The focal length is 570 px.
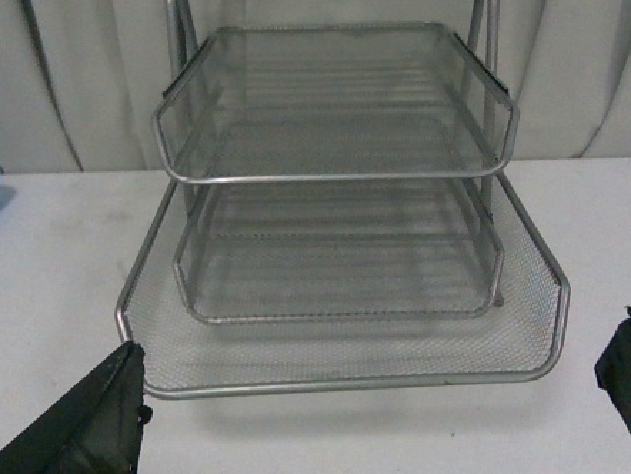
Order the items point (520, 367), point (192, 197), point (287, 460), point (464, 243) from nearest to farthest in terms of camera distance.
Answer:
point (520, 367), point (287, 460), point (192, 197), point (464, 243)

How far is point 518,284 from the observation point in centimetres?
37.3

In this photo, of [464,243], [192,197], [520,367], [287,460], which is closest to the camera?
[520,367]

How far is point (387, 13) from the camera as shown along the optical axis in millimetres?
638

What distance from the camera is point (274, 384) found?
0.323 meters

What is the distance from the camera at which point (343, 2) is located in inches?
24.83

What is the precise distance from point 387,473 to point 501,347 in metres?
0.114

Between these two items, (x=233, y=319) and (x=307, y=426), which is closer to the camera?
(x=307, y=426)

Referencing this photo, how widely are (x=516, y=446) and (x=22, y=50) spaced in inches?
25.34

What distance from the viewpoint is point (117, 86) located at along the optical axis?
2.233ft

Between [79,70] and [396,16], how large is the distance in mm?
378

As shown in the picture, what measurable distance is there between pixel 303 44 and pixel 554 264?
1.442ft

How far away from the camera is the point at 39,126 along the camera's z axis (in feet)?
2.269

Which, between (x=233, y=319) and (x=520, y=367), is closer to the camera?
(x=520, y=367)

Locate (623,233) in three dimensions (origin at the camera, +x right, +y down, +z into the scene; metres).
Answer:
(0.329, -0.004, 0.609)

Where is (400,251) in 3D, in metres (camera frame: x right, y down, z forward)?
(0.086, 0.015, 0.578)

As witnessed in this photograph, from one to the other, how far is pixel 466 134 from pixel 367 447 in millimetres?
302

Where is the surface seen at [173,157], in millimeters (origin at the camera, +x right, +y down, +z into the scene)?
(-101, -57, 403)

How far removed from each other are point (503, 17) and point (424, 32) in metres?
0.090

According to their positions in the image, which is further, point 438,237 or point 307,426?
point 438,237

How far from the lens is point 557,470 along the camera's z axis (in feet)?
1.230

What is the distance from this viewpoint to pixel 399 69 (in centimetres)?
67.6

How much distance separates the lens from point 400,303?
0.514m
